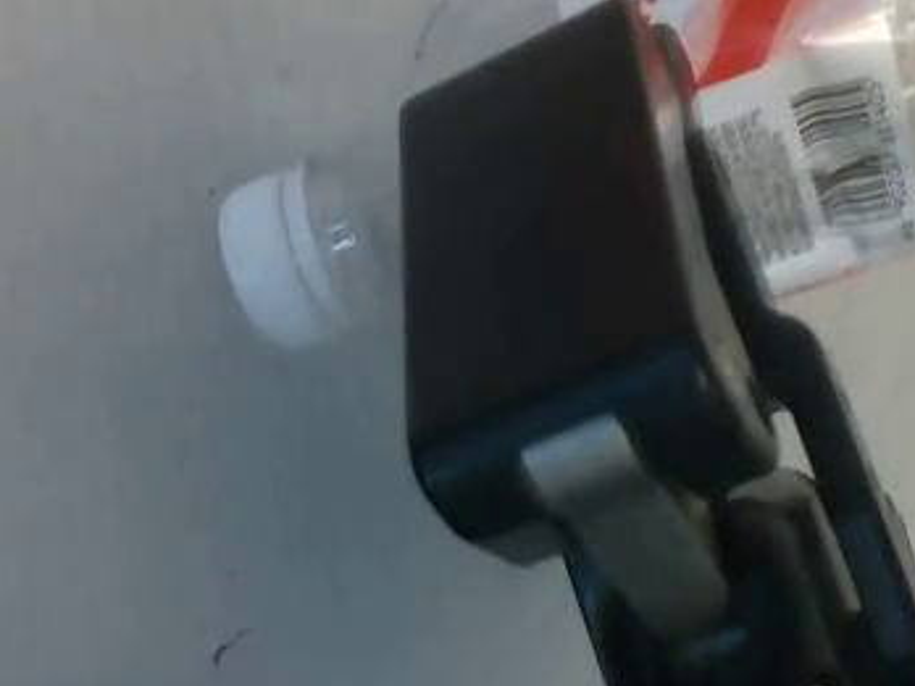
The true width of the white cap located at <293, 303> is 0.7 inches.
